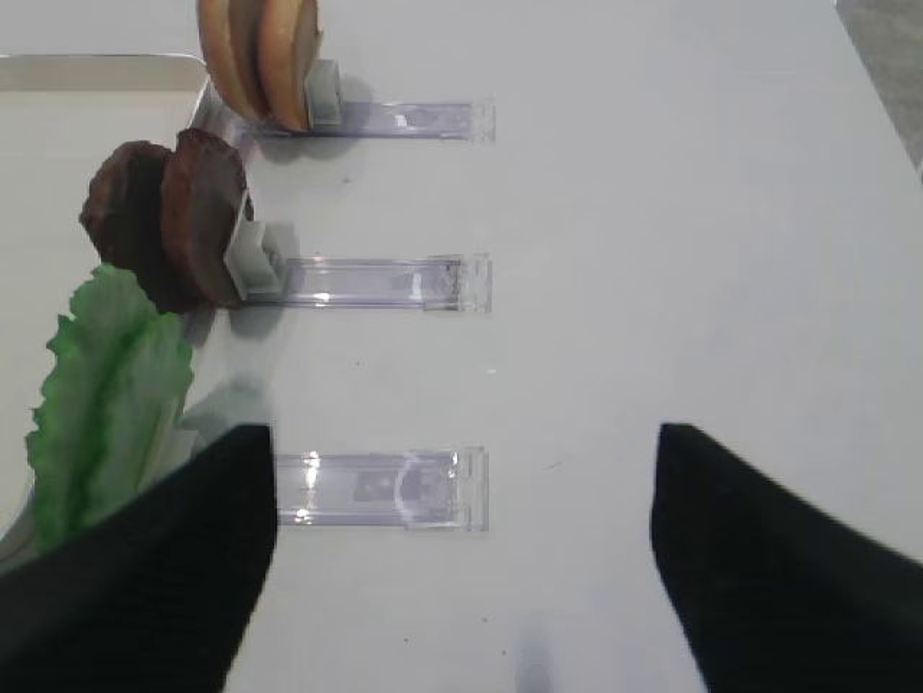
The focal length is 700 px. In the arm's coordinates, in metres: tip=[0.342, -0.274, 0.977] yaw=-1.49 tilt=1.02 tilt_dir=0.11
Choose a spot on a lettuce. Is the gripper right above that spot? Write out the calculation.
Lettuce: pixel (108, 390)
Going straight down, the gripper lands at: (479, 680)
Error right in the image ≈ -0.123 m
Error up in the image ≈ 0.073 m
Image right, in the arm's axes = (cos(yaw), sin(yaw)) = (cos(-1.49), sin(-1.49)) = (0.081, -0.997)
Image up, in the arm's axes = (-sin(yaw), cos(yaw)) = (0.997, 0.081)
Move = error right × image right + error up × image up = -0.123 × (0.081, -0.997) + 0.073 × (0.997, 0.081) = (0.063, 0.129) m
New position = tip + move = (0.342, -0.274) + (0.063, 0.129) = (0.405, -0.145) m
Length of the move = √(0.063² + 0.129²) = 0.144 m
Lined up (within 0.02 m)? 0.144 ≥ 0.02, so no
